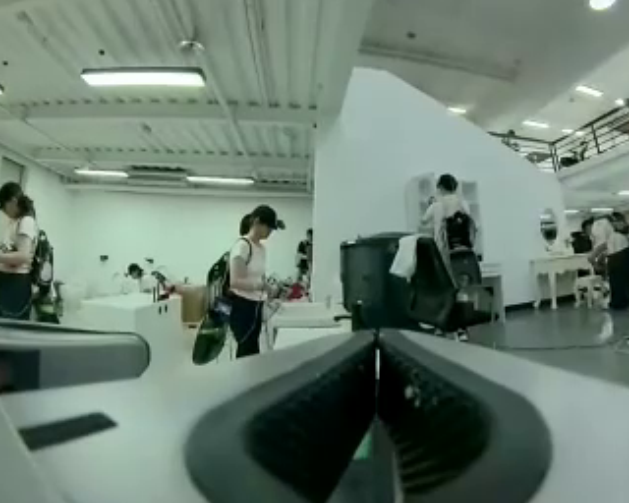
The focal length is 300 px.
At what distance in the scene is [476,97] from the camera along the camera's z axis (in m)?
6.093

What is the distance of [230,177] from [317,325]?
3.325 m

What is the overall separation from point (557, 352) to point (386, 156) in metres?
2.595

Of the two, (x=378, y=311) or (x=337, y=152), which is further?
(x=337, y=152)

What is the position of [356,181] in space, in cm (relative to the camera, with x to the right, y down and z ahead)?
(44.3, -74.0, 309.3)

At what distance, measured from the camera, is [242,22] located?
1.779m

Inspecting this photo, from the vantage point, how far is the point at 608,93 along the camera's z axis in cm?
423.6

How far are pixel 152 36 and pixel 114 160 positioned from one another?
9.236 ft

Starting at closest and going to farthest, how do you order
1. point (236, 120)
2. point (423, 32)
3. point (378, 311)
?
point (378, 311)
point (236, 120)
point (423, 32)

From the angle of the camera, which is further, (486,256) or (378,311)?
(486,256)

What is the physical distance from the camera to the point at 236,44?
2.017 meters

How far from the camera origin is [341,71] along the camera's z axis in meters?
2.040

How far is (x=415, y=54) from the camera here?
16.337ft

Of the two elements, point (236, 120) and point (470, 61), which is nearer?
point (236, 120)

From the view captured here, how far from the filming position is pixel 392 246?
2.186 m

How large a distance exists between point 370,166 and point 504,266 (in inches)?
86.88

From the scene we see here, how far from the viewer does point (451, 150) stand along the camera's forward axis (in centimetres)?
337.8

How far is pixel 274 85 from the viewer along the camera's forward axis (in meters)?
2.611

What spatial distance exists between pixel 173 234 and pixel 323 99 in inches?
130.86

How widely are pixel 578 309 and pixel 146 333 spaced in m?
5.140

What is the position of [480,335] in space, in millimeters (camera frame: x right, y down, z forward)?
(1606, 907, 2703)

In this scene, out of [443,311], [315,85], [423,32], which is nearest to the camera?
[443,311]

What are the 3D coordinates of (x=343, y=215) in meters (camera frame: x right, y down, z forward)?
(0.262, -0.334, 2.760)
